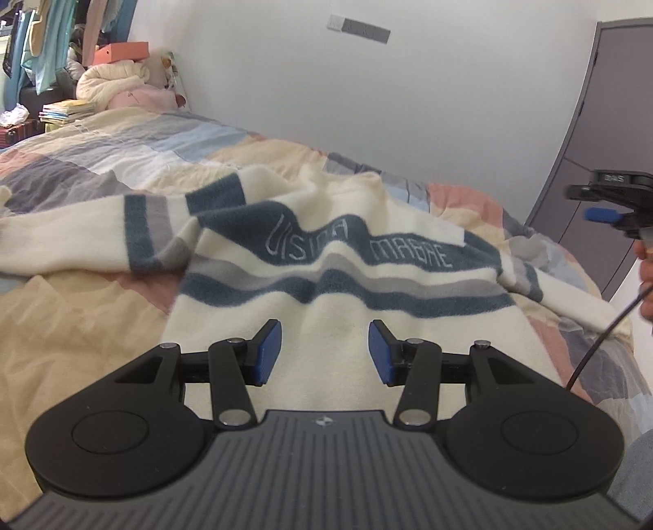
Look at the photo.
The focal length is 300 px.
Prompt: Tell me the distance between the camera and the point at [565, 181].
[A] 466.1 cm
[B] 135.7 cm
[C] 251.5 cm
Response: B

Prompt: Is the separation between the point at [523, 210] and the camera under 250 cm?
[A] Yes
[B] No
Response: A

Prompt: Is the point at [423, 282] in excess of 26 cm from the lens?
[A] Yes
[B] No
Response: A

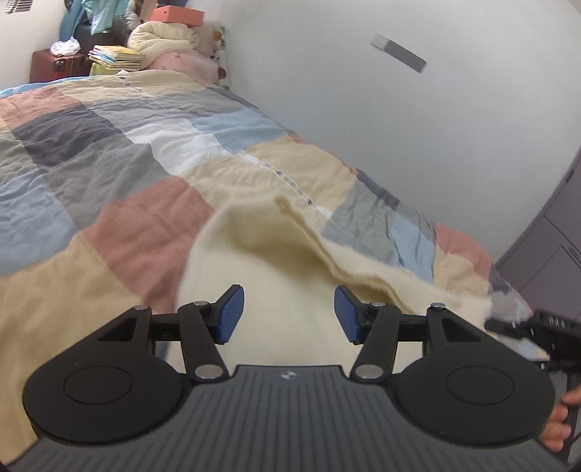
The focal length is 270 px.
Prompt: Tell me the distance between the camera and the point at [69, 311].
[A] 32.2 cm
[B] 16.4 cm
[C] 63.2 cm
Response: B

Prompt: Is the separation between the point at [395, 119] and the camera under 300 cm?
[A] Yes
[B] No
Response: A

Prompt: Is the point at [117, 204] in excess of 10 cm from the lens?
[A] Yes
[B] No
Response: A

